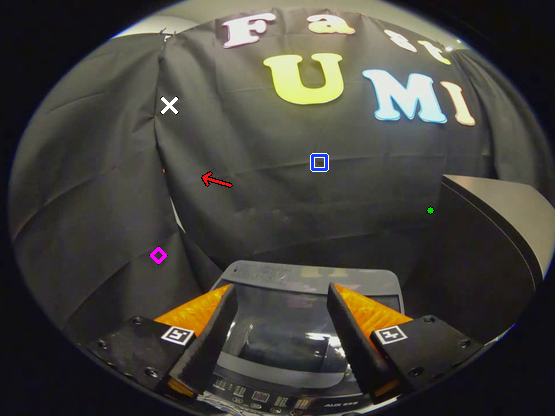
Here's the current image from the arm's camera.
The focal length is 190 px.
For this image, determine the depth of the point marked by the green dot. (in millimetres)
682 mm
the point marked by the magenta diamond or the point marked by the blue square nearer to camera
the point marked by the magenta diamond
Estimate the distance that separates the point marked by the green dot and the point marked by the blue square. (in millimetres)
595 mm
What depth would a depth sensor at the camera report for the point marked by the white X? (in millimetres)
572 mm
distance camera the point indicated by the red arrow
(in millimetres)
703 mm
